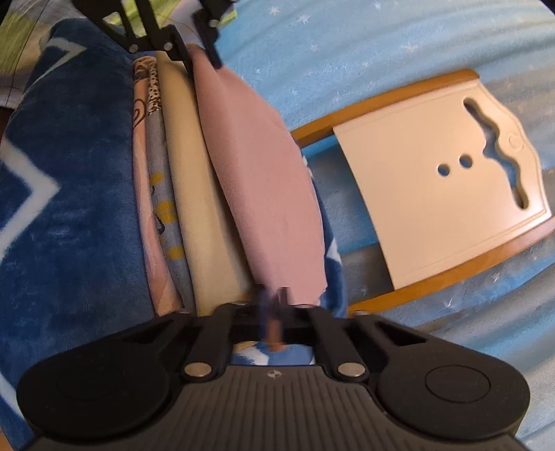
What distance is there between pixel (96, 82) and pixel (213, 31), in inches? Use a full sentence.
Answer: Between pixel (96, 82) and pixel (213, 31), the distance is 4.9 inches.
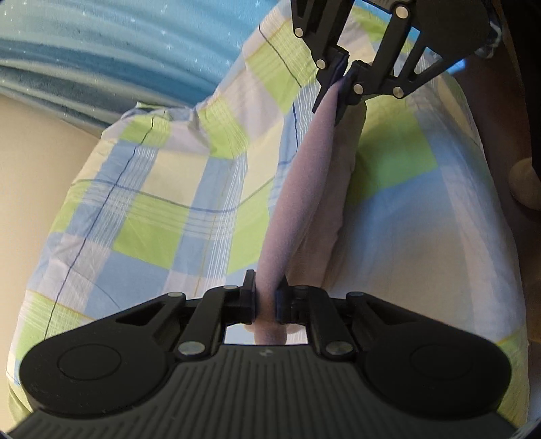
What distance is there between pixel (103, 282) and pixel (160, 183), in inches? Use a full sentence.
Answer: Between pixel (103, 282) and pixel (160, 183), the distance is 12.0 inches.
